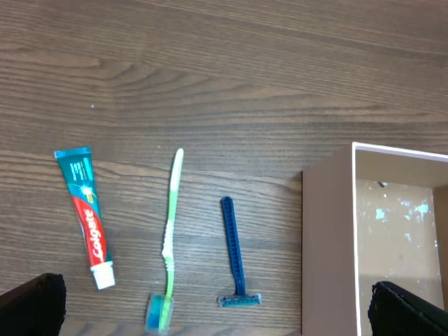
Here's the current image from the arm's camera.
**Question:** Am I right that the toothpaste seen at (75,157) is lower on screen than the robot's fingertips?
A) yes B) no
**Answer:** B) no

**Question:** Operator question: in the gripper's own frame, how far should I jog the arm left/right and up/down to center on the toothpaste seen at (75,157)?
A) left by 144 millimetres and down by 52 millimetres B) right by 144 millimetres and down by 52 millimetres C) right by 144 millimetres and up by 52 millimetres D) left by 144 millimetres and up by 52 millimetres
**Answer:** A) left by 144 millimetres and down by 52 millimetres

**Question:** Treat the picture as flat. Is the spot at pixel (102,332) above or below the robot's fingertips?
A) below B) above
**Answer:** A) below

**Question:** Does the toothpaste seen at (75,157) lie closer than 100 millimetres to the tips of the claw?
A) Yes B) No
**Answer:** B) No

